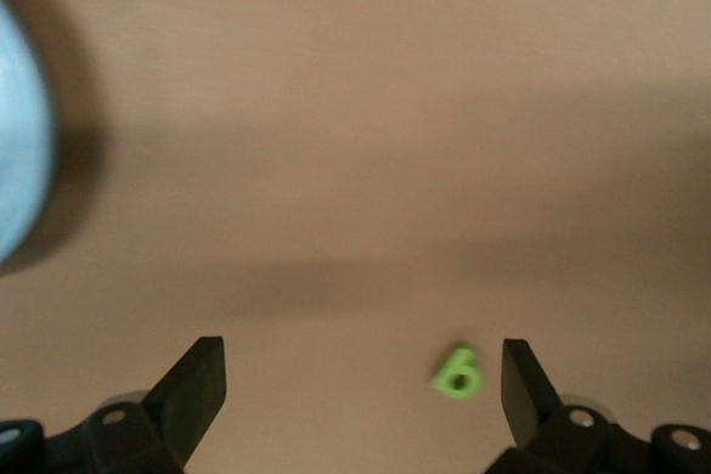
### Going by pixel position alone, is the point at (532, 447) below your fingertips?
Yes.

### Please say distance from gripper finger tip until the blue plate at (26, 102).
From the end effector fingertips to the blue plate at (26, 102) it is 22.4 centimetres.

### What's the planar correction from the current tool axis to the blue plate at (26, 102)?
The sideways and vertical offset from the gripper's axis to the blue plate at (26, 102) is 18.0 centimetres to the left and 9.9 centimetres up.

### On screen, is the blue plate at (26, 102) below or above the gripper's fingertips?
The blue plate at (26, 102) appears above the gripper's fingertips in the frame.

